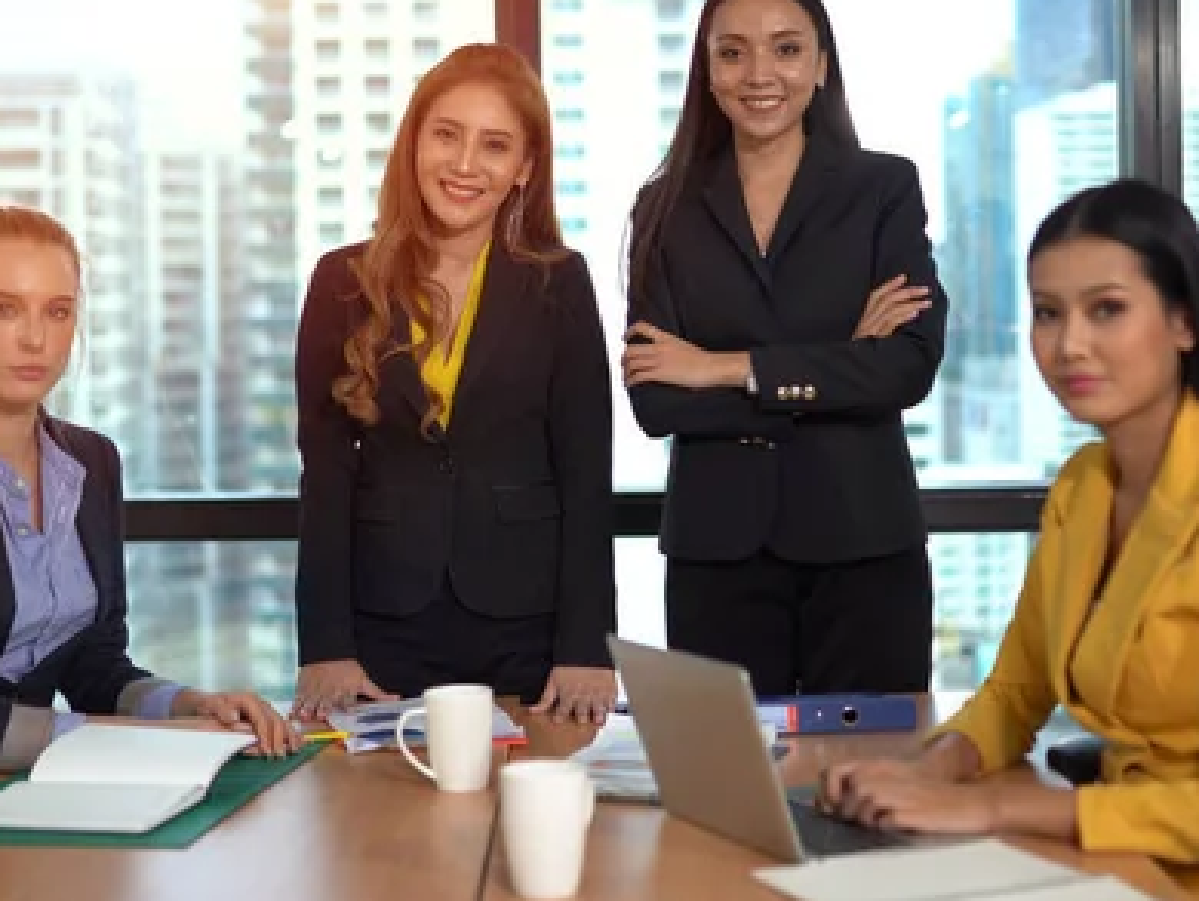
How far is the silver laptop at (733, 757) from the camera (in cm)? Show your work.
Edges: (609, 640), (818, 856)
Physical size ≈ 27.9 cm
Size in the image = sqrt((818 - 609)^2 + (856 - 640)^2) = 301 px
Focal length ≈ 1890 px
Depth = focal length * physical size / size in the image = 1890 * 27.9 / 301 = 175.2 cm
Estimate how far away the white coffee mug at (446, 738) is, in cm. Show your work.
Edges: (446, 684), (445, 792)
Physical size ≈ 11.5 cm
Size in the image = sqrt((446 - 445)^2 + (792 - 684)^2) = 108 px
Depth = focal length * physical size / size in the image = 1890 * 11.5 / 108 = 201.2 cm
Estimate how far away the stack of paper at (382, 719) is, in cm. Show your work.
Edges: (331, 727), (514, 720)
Physical size ≈ 22.2 cm
Size in the image = sqrt((514 - 331)^2 + (727 - 720)^2) = 183 px
Depth = focal length * physical size / size in the image = 1890 * 22.2 / 183 = 229.3 cm
